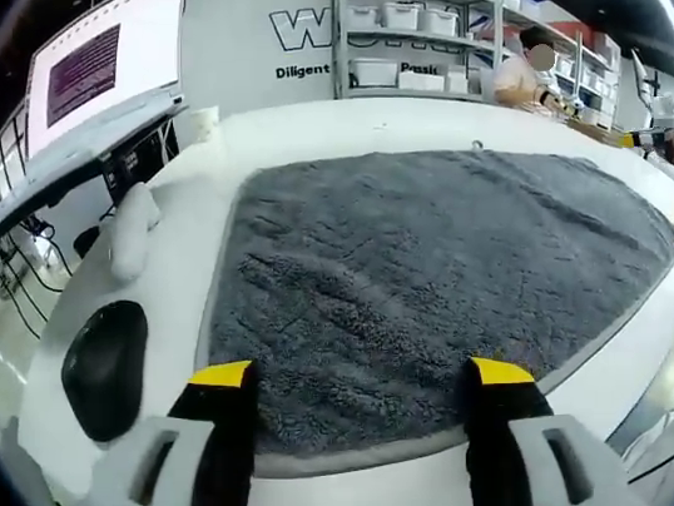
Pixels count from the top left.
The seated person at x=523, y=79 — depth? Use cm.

108.1 centimetres

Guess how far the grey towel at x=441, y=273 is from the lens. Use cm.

17.1 centimetres

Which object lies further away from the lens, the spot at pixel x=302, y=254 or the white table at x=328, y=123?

the white table at x=328, y=123

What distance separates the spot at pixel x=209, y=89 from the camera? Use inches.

92.3 inches

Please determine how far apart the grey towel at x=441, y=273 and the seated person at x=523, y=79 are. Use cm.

178.8 centimetres

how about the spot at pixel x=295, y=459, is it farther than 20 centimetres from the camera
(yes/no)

no

